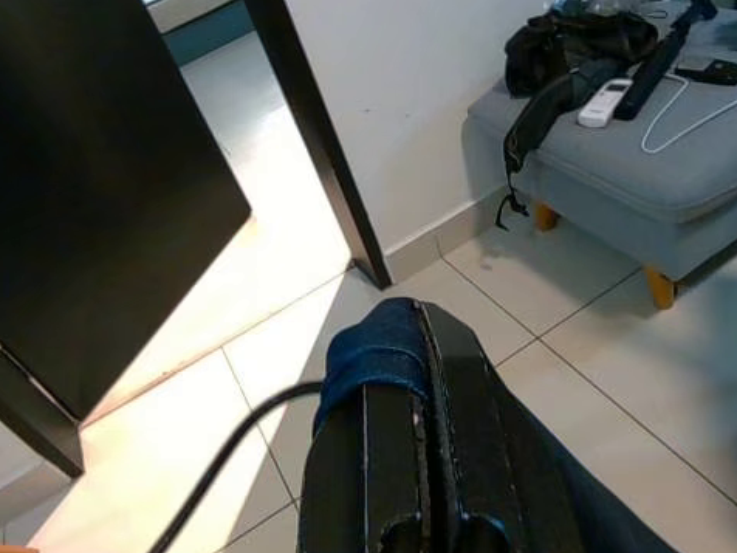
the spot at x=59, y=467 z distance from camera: 124 cm
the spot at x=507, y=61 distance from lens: 114 cm
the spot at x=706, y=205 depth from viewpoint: 89 cm
